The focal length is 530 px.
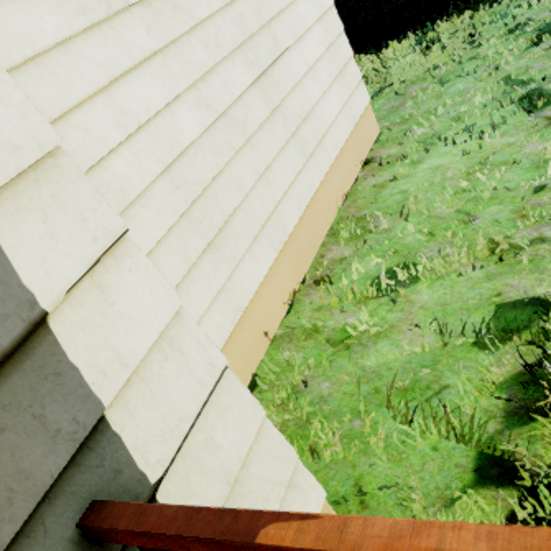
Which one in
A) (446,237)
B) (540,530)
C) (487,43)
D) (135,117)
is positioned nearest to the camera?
(540,530)

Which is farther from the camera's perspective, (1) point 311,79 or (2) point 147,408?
(1) point 311,79

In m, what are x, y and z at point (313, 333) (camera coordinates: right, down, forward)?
(0.27, 0.41, 3.61)

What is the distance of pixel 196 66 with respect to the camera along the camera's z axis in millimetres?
3681

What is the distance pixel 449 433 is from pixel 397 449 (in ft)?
0.90

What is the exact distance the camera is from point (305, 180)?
4.61 meters

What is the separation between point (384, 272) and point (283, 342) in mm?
853

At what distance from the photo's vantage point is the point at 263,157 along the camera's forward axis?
4138mm

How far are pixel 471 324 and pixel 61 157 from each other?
230 centimetres

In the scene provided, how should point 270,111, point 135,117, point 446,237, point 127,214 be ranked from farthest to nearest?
point 270,111, point 446,237, point 135,117, point 127,214

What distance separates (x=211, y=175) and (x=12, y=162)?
238cm

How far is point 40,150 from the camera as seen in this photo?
1.29 m

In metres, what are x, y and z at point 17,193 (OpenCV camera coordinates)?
(-0.56, -0.17, 1.23)

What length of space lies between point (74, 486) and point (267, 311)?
106 inches

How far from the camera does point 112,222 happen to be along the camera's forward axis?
141 centimetres

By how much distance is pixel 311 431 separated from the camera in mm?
2619

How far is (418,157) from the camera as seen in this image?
518 centimetres

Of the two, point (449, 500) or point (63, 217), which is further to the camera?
point (449, 500)

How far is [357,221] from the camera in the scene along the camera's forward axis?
4.69 m

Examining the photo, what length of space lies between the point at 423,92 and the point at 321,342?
14.4ft

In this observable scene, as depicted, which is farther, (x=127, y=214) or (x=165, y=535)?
(x=127, y=214)

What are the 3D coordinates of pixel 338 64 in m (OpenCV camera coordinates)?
(0.64, -2.04, 5.58)

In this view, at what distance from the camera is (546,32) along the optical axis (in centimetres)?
626
